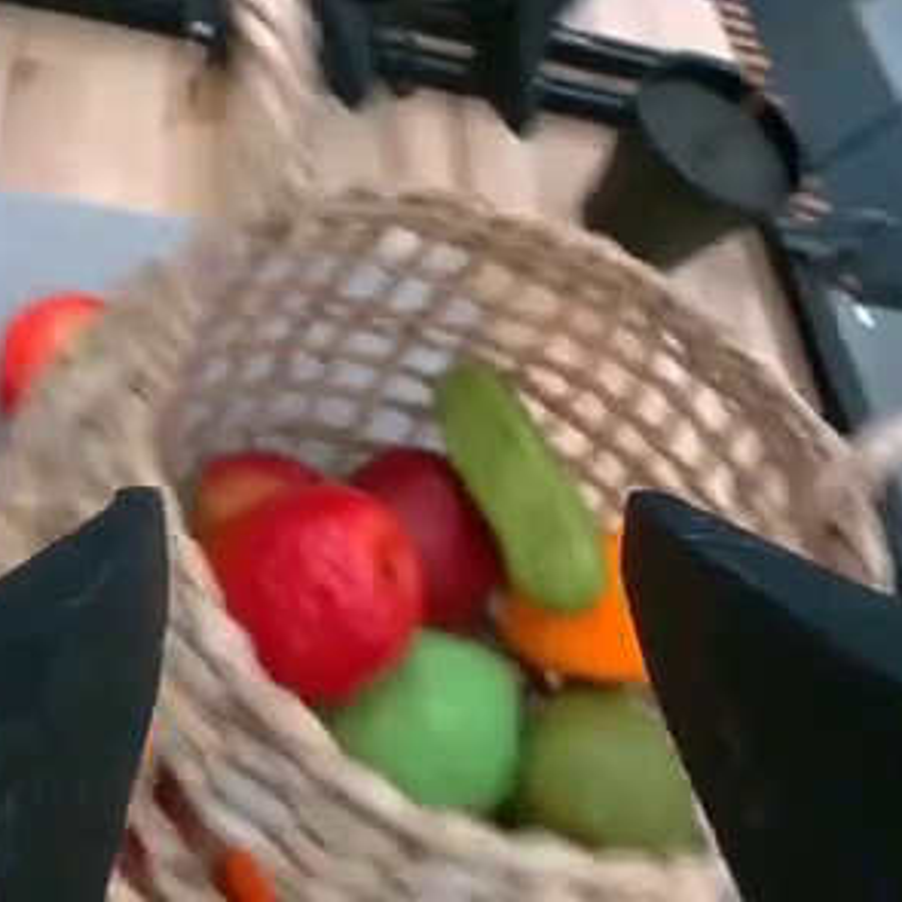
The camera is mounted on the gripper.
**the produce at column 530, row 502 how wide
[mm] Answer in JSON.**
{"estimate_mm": 36}

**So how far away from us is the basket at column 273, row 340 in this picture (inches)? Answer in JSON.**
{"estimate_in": 17.1}

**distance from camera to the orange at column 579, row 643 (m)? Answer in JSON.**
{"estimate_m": 0.398}

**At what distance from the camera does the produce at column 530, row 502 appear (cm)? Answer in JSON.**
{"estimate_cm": 39.4}

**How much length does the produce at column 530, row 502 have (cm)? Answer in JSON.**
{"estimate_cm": 11.6}

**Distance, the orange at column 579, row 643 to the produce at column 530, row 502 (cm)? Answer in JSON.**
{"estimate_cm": 6.1}

